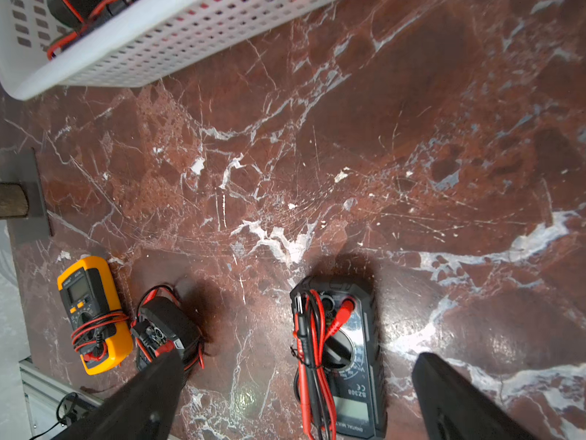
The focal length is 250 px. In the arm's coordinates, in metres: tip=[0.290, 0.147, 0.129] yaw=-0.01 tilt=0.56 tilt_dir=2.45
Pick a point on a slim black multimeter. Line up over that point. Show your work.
Slim black multimeter: pixel (341, 343)
Spot straight below the gripper: (358, 275)
Gap right in the picture ≈ -0.009 m
Gap up in the picture ≈ -0.050 m
Picture right, in the arm's axes = (cos(yaw), sin(yaw)) = (cos(-0.01), sin(-0.01)) = (1.000, -0.010)
Picture up, in the arm's axes = (-sin(yaw), cos(yaw)) = (0.010, 1.000)
Move = gap right * picture right + gap up * picture up = -0.009 * (1.000, -0.010) + (-0.050) * (0.010, 1.000) = (-0.009, -0.050) m
Goal = tip + move = (0.290, 0.147) + (-0.009, -0.050) = (0.281, 0.097) m
Distance to move = sqrt((-0.009)^2 + (-0.050)^2) = 0.051 m
Lined up already (within 0.02 m)? 0.051 >= 0.02, so no
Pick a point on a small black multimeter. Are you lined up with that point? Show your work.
Small black multimeter: pixel (165, 323)
Spot straight below the gripper: (358, 275)
Gap right in the picture ≈ -0.183 m
Gap up in the picture ≈ -0.065 m
Picture right, in the arm's axes = (cos(yaw), sin(yaw)) = (cos(-0.01), sin(-0.01)) = (1.000, -0.010)
Picture up, in the arm's axes = (-sin(yaw), cos(yaw)) = (0.010, 1.000)
Move = gap right * picture right + gap up * picture up = -0.183 * (1.000, -0.010) + (-0.065) * (0.010, 1.000) = (-0.184, -0.063) m
Goal = tip + move = (0.290, 0.147) + (-0.184, -0.063) = (0.106, 0.084) m
Distance to move = sqrt((-0.184)^2 + (-0.063)^2) = 0.194 m
Lined up (within 0.02 m)? 0.194 >= 0.02, so no
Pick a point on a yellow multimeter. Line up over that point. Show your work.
Yellow multimeter: pixel (92, 316)
Spot straight below the gripper: (358, 275)
Gap right in the picture ≈ -0.340 m
Gap up in the picture ≈ -0.096 m
Picture right, in the arm's axes = (cos(yaw), sin(yaw)) = (cos(-0.01), sin(-0.01)) = (1.000, -0.010)
Picture up, in the arm's axes = (-sin(yaw), cos(yaw)) = (0.010, 1.000)
Move = gap right * picture right + gap up * picture up = -0.340 * (1.000, -0.010) + (-0.096) * (0.010, 1.000) = (-0.341, -0.093) m
Goal = tip + move = (0.290, 0.147) + (-0.341, -0.093) = (-0.051, 0.054) m
Distance to move = sqrt((-0.341)^2 + (-0.093)^2) = 0.353 m
Lined up already (within 0.02 m)? 0.353 >= 0.02, so no
